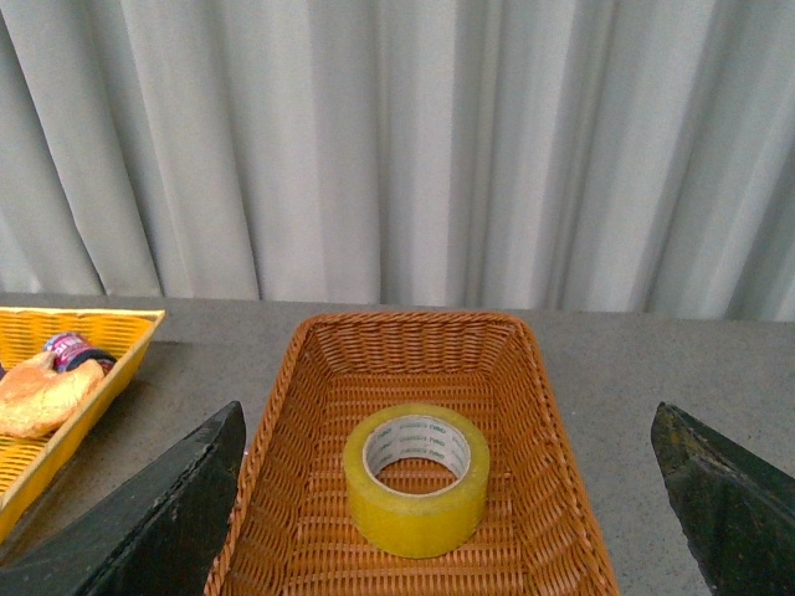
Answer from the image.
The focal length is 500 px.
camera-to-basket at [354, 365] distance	21.4 in
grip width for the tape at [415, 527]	3.9 in
